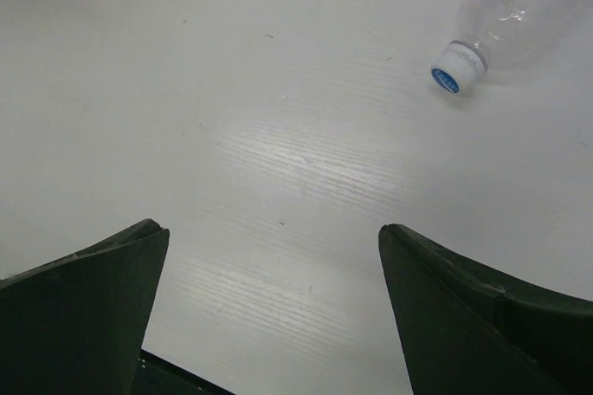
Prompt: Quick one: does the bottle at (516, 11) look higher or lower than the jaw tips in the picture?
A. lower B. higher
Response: B

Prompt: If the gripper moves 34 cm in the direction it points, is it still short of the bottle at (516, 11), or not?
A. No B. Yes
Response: A

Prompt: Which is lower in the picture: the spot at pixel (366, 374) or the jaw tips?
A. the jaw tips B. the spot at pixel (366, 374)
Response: B

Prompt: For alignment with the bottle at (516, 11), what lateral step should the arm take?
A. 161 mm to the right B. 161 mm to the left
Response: A

